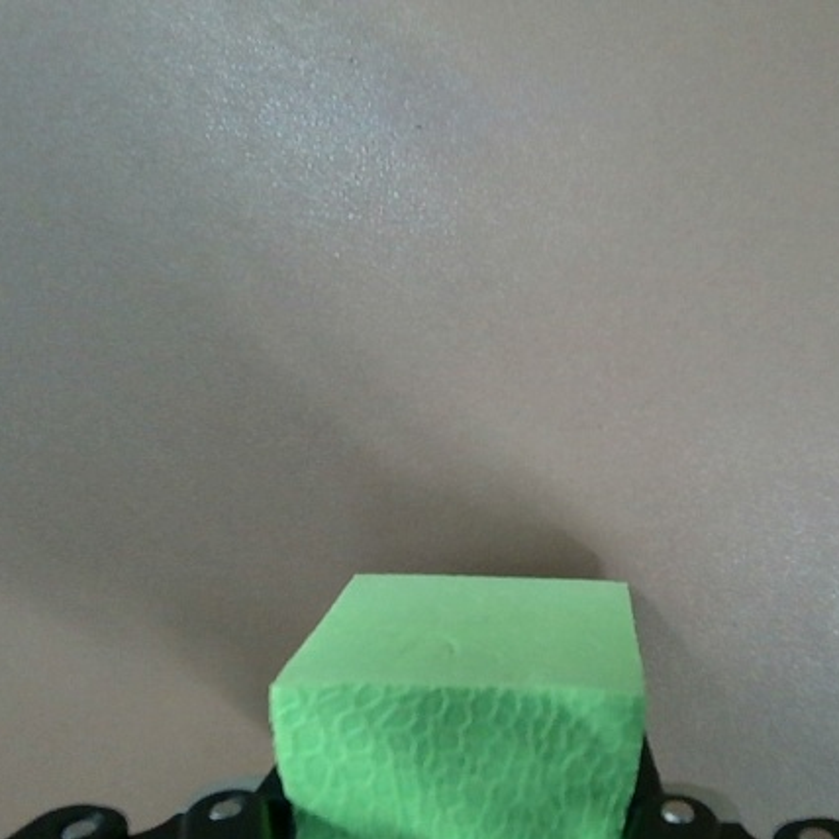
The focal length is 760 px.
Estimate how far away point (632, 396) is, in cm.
16.9
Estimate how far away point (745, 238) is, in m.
0.164
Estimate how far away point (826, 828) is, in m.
0.109
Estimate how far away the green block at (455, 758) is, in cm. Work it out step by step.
Real span ≈ 5.4 cm
Endpoints: (277, 758), (638, 758)
Span in pixels = 638 - 277 = 361 px
Depth = focal length · real span / span in pixels = 760 · 5.4 / 361 = 11.4 cm
